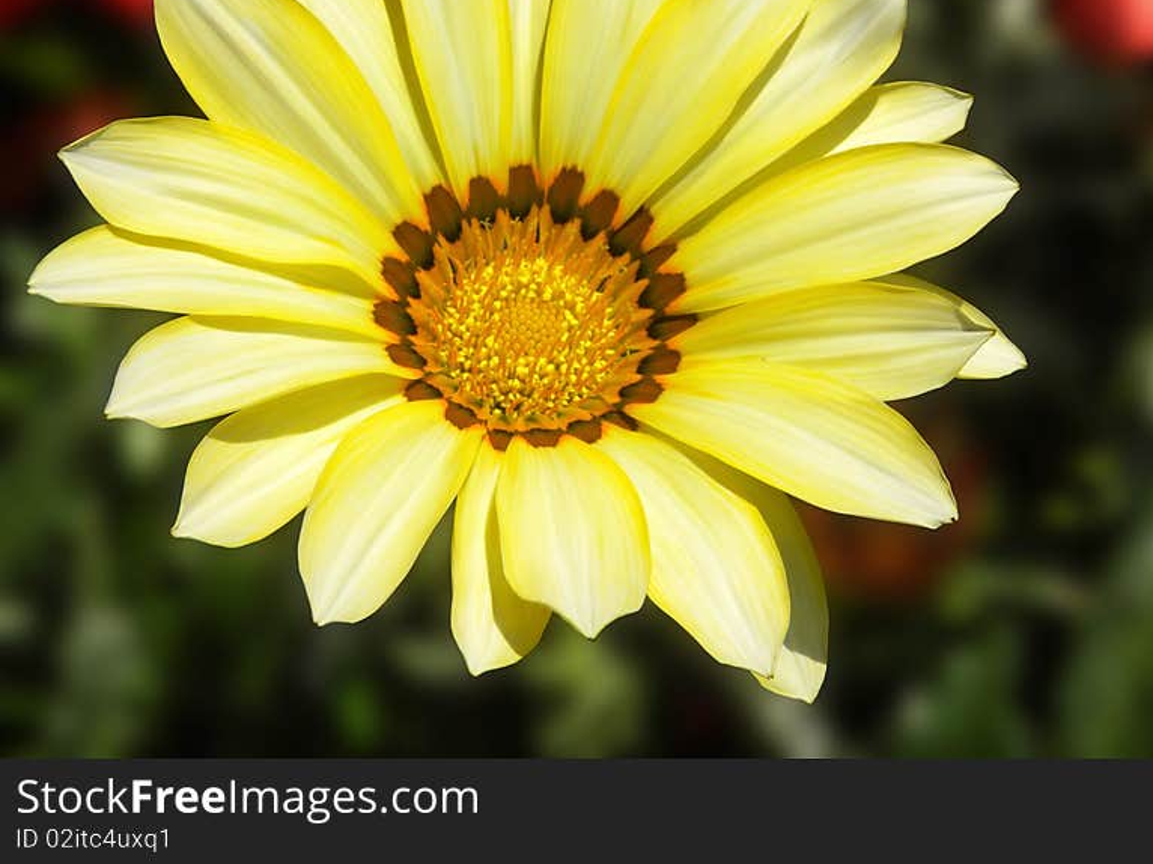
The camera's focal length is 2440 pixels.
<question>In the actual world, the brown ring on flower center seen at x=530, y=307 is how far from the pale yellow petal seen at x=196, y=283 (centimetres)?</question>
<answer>4 centimetres</answer>
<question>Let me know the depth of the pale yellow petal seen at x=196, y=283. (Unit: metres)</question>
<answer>0.18 metres</answer>
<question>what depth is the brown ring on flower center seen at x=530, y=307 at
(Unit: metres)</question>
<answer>0.22 metres</answer>
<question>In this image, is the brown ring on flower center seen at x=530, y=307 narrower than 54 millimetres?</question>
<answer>Yes</answer>
